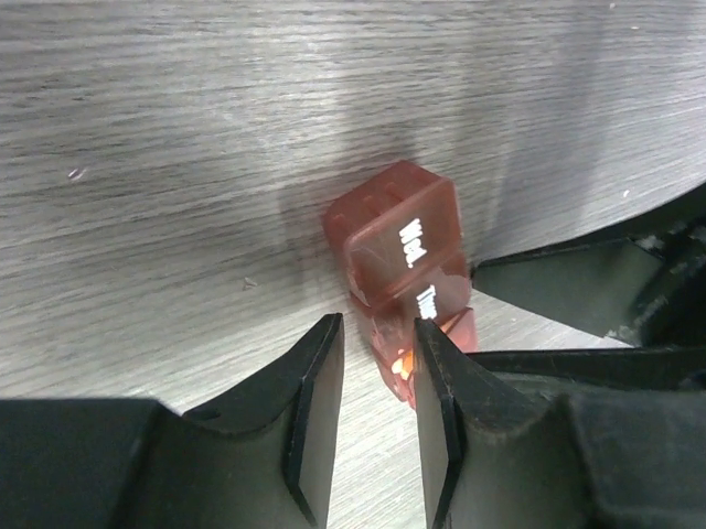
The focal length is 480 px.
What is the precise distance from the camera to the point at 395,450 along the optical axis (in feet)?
0.789

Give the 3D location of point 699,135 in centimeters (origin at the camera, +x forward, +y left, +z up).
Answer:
(26.3, -20.3, 7.6)

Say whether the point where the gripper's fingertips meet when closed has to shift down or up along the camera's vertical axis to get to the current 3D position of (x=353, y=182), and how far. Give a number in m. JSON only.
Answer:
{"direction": "up", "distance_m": 0.044}

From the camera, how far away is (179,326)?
0.451ft

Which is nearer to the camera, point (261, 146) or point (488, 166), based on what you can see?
point (261, 146)

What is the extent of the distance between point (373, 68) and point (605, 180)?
0.508ft

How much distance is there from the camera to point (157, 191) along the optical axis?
0.116 meters

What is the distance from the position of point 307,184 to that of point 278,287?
3.4 cm

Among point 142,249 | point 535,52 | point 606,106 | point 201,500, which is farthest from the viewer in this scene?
point 606,106

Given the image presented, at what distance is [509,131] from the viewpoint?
173 mm

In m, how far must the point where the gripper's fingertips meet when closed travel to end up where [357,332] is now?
0.032

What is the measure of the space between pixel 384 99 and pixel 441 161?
34 millimetres

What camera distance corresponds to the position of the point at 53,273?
11.3 cm

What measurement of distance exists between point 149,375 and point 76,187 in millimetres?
58

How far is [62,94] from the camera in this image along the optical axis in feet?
0.320

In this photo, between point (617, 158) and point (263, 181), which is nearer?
point (263, 181)

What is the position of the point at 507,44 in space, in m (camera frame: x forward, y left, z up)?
(0.153, -0.051, 0.072)

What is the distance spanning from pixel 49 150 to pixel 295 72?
5.7 centimetres

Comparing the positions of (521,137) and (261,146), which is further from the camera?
(521,137)

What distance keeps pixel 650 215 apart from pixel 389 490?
191 millimetres

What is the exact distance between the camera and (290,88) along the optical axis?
0.121 metres

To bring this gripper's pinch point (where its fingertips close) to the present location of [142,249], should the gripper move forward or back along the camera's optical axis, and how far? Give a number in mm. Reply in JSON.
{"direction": "back", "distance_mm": 28}

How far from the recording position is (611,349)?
0.135 m

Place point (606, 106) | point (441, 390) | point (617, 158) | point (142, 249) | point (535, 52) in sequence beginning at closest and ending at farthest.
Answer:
1. point (441, 390)
2. point (142, 249)
3. point (535, 52)
4. point (606, 106)
5. point (617, 158)

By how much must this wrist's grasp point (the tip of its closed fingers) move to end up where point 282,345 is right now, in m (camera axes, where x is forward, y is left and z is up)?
(0.014, 0.030, -0.009)

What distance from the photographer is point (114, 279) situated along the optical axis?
0.121 meters

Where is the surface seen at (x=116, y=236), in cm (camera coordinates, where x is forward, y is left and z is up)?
(11.6, 5.6, 0.7)
